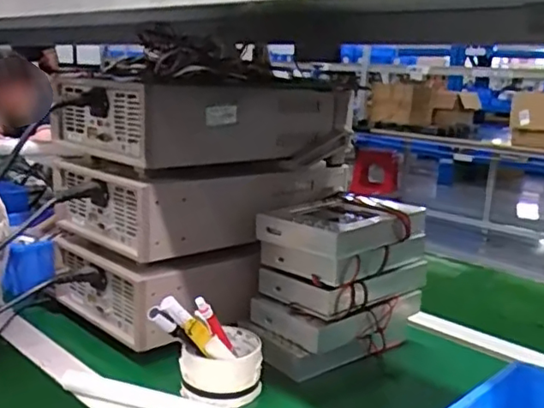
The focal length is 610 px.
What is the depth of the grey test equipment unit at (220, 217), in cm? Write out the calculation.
Edges: (55, 185), (347, 186)
Real span ≈ 40.8 cm
Span in the image = √((347 - 55)² + (186 - 185)²) = 292 px
Distance from the camera = focal length × real span / span in the image = 610 × 40.8 / 292 = 85.2 cm
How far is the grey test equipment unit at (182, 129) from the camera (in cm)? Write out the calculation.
Edges: (50, 121), (350, 129)
Real span ≈ 39.8 cm
Span in the image = √((350 - 50)² + (129 - 121)²) = 300 px
Distance from the camera = focal length × real span / span in the image = 610 × 39.8 / 300 = 80.9 cm
